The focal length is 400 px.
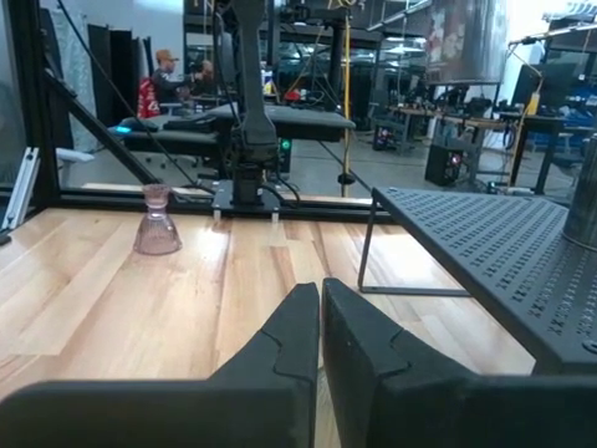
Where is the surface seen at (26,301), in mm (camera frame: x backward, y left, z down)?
(-422, 293, 84)

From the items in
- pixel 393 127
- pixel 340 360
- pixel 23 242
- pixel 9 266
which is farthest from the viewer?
pixel 393 127

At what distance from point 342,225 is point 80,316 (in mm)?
463

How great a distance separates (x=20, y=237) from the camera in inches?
22.72

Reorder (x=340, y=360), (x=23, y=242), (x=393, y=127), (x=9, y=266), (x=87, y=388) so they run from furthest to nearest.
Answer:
1. (x=393, y=127)
2. (x=23, y=242)
3. (x=9, y=266)
4. (x=340, y=360)
5. (x=87, y=388)

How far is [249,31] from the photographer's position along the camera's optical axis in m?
0.676

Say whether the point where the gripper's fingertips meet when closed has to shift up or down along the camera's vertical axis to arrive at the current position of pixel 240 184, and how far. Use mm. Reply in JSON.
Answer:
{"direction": "up", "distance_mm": 90}

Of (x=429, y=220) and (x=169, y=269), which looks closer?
(x=429, y=220)

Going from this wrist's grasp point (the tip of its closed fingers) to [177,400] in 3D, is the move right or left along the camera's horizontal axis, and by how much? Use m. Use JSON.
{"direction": "left", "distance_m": 0.017}

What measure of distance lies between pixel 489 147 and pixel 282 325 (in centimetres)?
399.4

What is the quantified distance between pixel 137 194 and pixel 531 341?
27.76 inches

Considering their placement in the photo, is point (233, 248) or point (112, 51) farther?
point (112, 51)

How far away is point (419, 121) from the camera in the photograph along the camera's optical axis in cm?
424.6

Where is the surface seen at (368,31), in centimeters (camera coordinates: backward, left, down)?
(-391.5, -67.5, -185.6)

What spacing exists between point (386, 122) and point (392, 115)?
0.105 m

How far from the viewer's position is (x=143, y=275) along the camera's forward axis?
0.502 m

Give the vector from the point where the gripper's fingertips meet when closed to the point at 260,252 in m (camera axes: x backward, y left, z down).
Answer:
(-0.491, 0.064, 0.023)

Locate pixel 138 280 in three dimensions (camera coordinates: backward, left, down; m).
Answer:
(-0.487, 0.196, 0.069)

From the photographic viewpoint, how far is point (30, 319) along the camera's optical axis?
0.394 m

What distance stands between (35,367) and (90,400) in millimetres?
379

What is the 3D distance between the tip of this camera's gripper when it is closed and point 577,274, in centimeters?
25.6

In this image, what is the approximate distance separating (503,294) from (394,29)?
167.89 inches

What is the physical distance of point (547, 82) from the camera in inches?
125.98

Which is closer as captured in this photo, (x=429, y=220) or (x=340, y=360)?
(x=340, y=360)

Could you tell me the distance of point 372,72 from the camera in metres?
4.049

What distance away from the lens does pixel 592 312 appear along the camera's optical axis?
23.2 cm

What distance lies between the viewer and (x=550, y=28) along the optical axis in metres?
3.313
